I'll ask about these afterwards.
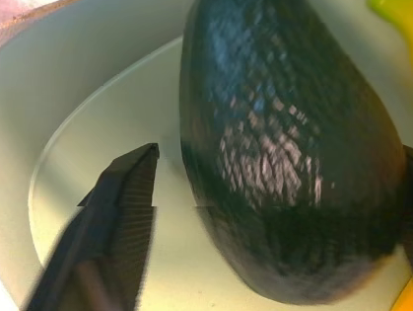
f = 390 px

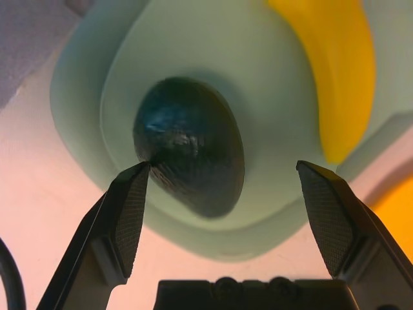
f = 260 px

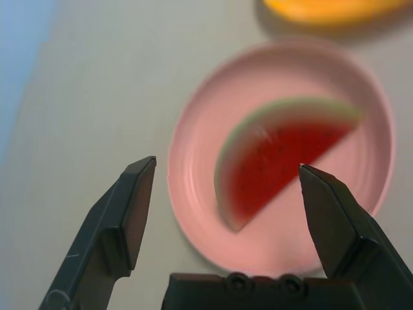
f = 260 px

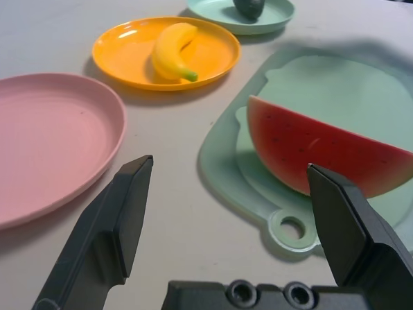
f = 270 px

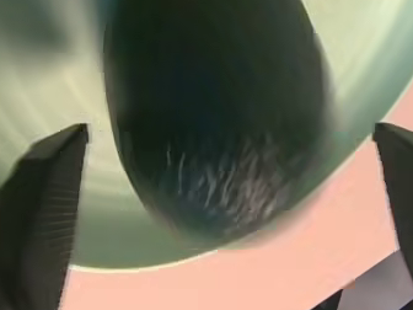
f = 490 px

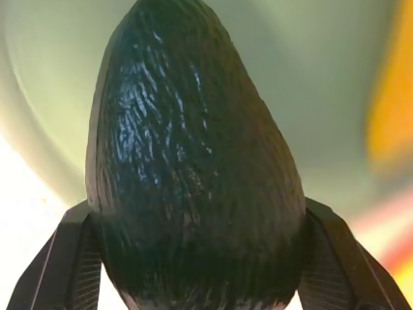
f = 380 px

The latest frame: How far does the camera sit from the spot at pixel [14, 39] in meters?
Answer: 0.149
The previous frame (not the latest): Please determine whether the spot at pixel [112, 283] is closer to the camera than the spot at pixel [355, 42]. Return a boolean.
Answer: false
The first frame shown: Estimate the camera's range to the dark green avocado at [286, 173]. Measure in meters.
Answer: 0.090
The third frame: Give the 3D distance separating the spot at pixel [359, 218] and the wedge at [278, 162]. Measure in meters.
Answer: 0.131
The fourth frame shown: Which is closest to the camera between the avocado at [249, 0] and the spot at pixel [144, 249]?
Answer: spot at pixel [144, 249]
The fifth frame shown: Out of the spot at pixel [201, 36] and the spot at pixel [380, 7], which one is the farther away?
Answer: spot at pixel [380, 7]
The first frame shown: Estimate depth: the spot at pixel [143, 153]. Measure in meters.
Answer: 0.119
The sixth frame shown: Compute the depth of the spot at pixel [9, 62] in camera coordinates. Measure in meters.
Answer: 0.152
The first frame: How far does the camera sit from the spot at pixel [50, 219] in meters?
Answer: 0.161
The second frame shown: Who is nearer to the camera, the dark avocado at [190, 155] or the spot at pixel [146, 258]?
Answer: dark avocado at [190, 155]
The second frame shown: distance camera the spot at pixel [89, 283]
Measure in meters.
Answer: 0.072
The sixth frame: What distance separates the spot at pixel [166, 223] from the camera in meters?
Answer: 0.084
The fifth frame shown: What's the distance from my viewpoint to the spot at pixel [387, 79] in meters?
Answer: 0.222
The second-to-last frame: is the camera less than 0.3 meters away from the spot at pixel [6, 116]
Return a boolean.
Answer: true
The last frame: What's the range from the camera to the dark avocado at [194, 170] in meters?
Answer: 0.084
